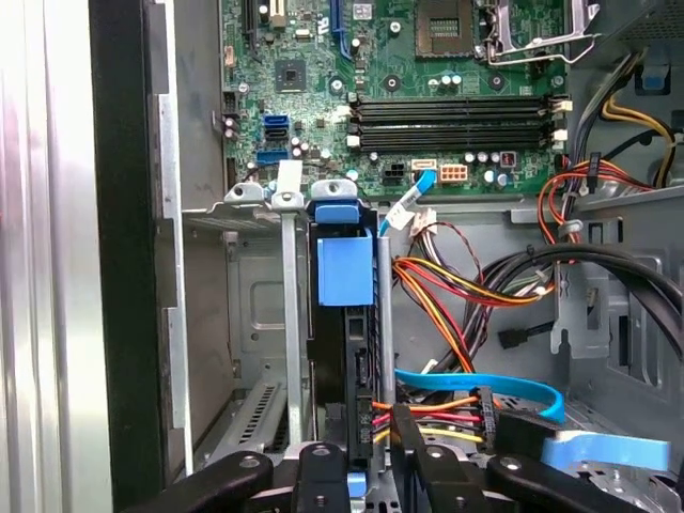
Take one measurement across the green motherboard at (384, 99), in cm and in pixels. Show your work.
Physical size ~ 22.6 cm
Endpoints: (224, 99), (547, 99)
Size in pixels = 547 - 224 = 323 px
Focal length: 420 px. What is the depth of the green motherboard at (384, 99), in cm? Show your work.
Distance = focal length * physical size / size in pixels = 420 * 22.6 / 323 = 29.4 cm
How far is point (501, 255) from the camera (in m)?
0.319
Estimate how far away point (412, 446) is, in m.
0.117
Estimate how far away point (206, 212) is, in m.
0.163
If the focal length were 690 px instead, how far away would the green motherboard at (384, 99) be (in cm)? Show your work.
Distance = focal length * physical size / size in pixels = 690 * 22.6 / 323 = 48.3 cm
